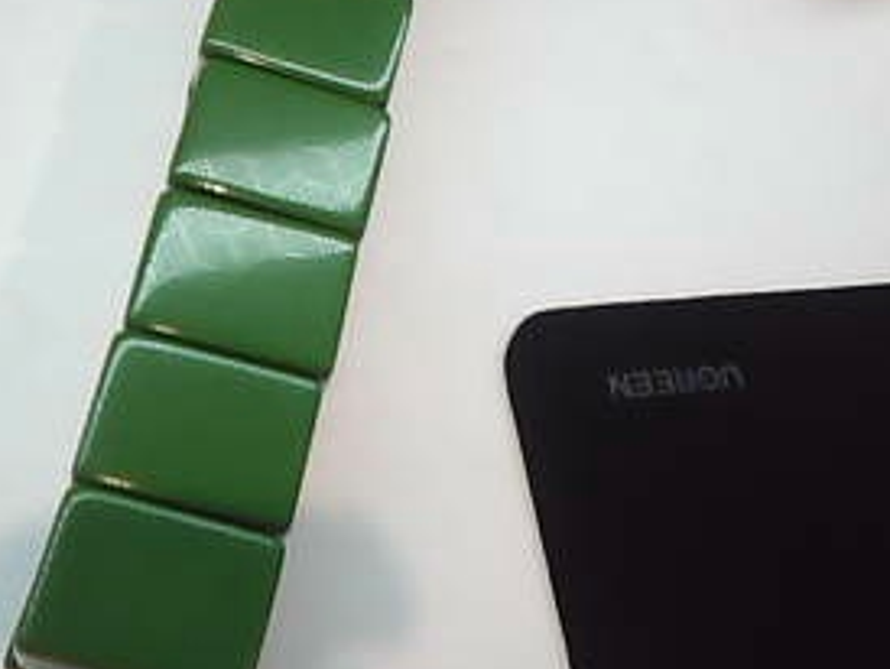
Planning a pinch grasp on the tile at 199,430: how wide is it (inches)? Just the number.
1.7
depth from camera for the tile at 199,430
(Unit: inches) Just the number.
11.3
